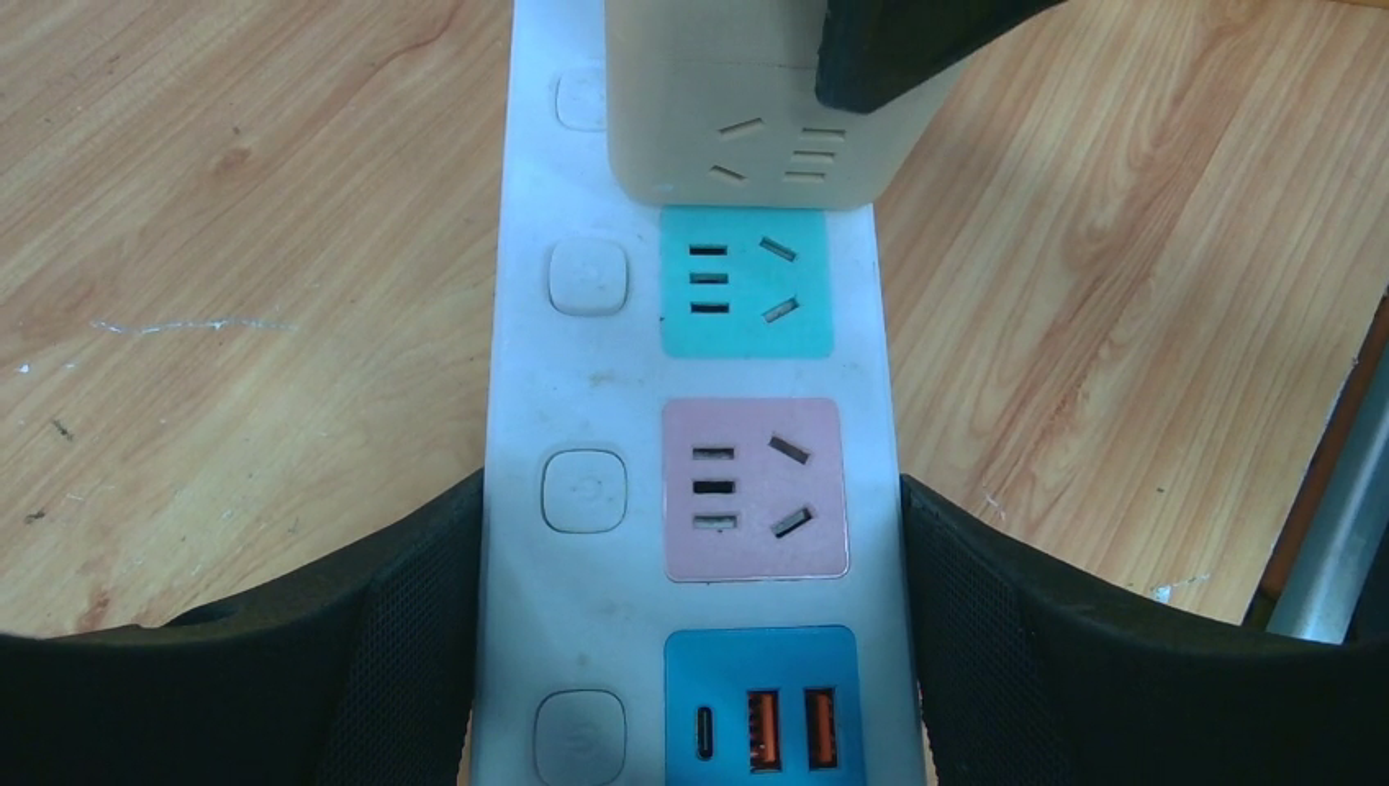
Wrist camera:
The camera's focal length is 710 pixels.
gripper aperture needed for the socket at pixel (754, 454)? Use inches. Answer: 1.3 inches
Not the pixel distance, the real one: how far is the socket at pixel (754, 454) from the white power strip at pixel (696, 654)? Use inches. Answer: 1.4 inches
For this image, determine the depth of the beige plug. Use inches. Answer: 4.7 inches
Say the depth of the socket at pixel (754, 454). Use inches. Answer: 5.2 inches
